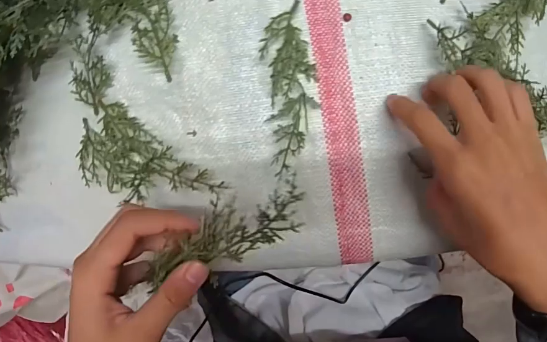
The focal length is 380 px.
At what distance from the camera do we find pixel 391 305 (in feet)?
1.374

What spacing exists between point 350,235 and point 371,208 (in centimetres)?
3.0

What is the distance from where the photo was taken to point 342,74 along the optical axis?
30.1cm

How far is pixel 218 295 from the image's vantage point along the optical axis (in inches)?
17.63

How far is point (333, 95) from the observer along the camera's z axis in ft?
0.997

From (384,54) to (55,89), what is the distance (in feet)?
0.993

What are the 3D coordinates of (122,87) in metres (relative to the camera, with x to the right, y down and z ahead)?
(-0.131, -0.071, 0.308)

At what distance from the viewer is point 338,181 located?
314mm

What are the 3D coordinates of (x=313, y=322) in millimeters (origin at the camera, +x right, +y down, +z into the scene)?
(44, 170, 405)

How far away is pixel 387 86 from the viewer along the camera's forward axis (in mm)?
298

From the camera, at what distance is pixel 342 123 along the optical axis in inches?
12.06

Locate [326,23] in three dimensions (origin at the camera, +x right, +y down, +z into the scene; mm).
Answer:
(43, -120, 294)

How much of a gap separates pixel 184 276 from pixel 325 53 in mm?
201

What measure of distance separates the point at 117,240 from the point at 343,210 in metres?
0.185

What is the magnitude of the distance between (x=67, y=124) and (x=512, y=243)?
14.63 inches

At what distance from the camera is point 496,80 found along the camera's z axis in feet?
0.715

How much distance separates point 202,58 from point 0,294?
0.787 metres

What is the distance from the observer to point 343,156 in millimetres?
311
